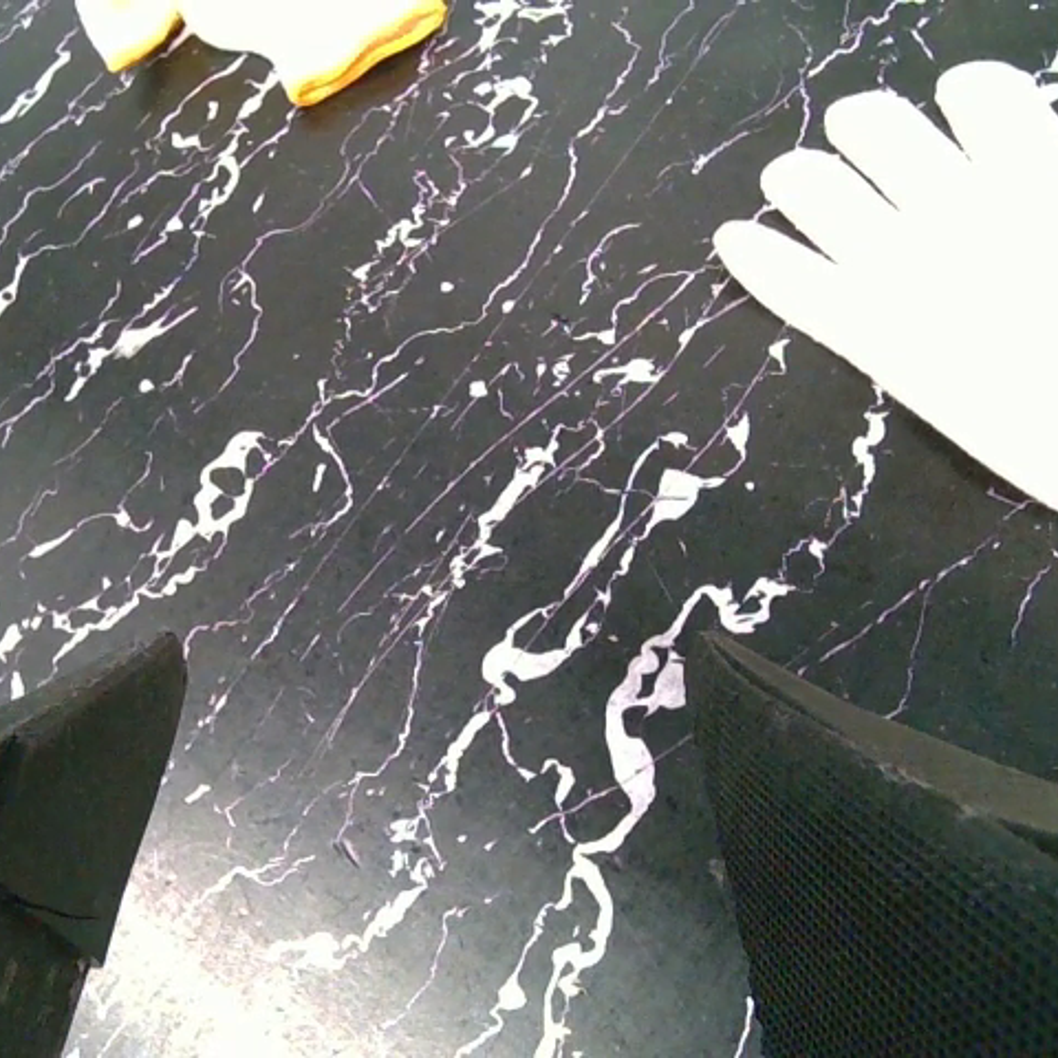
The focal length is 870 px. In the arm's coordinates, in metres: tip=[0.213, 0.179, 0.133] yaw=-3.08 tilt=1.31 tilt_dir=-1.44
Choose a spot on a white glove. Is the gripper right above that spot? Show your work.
White glove: at (984, 285)
Spot straight below the gripper: (533, 775)
Error right in the picture ≈ 0.152 m
Error up in the picture ≈ 0.146 m
Picture right, in the arm's axes = (cos(yaw), sin(yaw)) = (cos(-3.08), sin(-3.08)) = (-0.998, -0.062)
Picture up, in the arm's axes = (-sin(yaw), cos(yaw)) = (0.062, -0.998)
Move = error right × picture right + error up × picture up = 0.152 × (-0.998, -0.062) + 0.146 × (0.062, -0.998) = (-0.143, -0.155) m
Target = tip + move = (0.213, 0.179) + (-0.143, -0.155) = (0.070, 0.024) m
Length of the move = √((-0.143)² + (-0.155)²) = 0.211 m
Lined up (within 0.02 m)? 0.211 ≥ 0.02, so no
